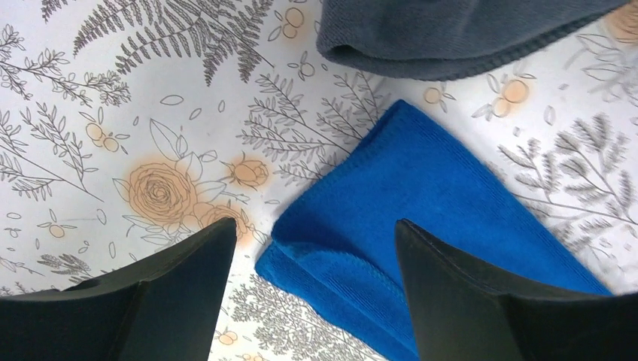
Query: In this image, is the spot at pixel <334, 160> over 0.23m away from the camera?
Options: Yes | No
Result: No
Query: In this image, is the spot at pixel <77, 41> over 0.33m away from the camera?
Options: No | Yes
Result: No
Query: In this image, is the spot at pixel <179, 293> over 0.04m away from the camera?
Options: No | Yes
Result: Yes
Query: In this image, is the spot at pixel <471, 46> over 0.08m away from the camera?
Options: No | Yes
Result: Yes
Query: In this image, is the spot at pixel <620, 47> over 0.3m away from the camera?
Options: Yes | No
Result: No
Query: In this image, is the spot at pixel <107, 43> over 0.099m away from the camera?
Options: No | Yes
Result: Yes
Query: Guess how far the spot at pixel <603, 276> is from the lens.
Options: 0.42m | 0.21m | 0.10m
Result: 0.21m
Query: Measure how far the spot at pixel <620, 47> and the spot at pixel <77, 41> are from each other.
Options: 0.47m | 0.85m | 0.26m
Result: 0.26m
